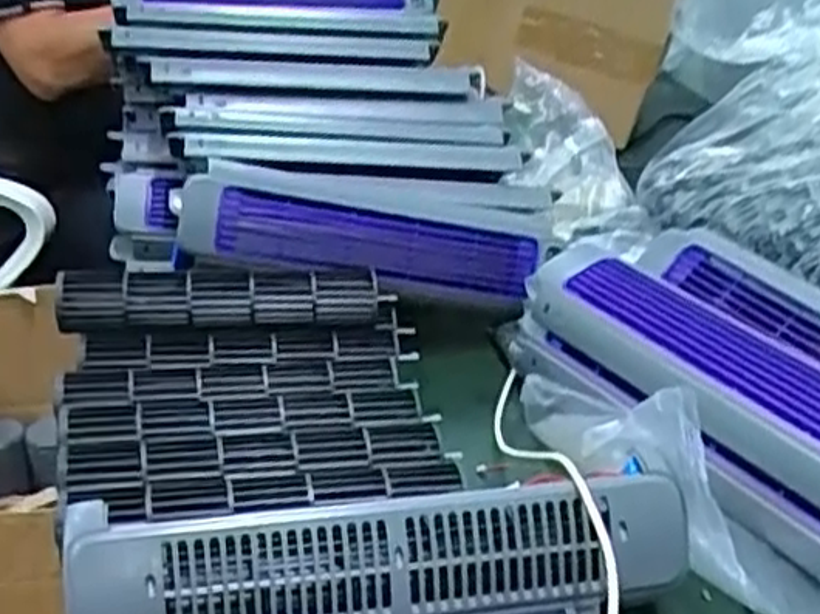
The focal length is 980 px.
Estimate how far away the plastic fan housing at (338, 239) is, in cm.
73.3
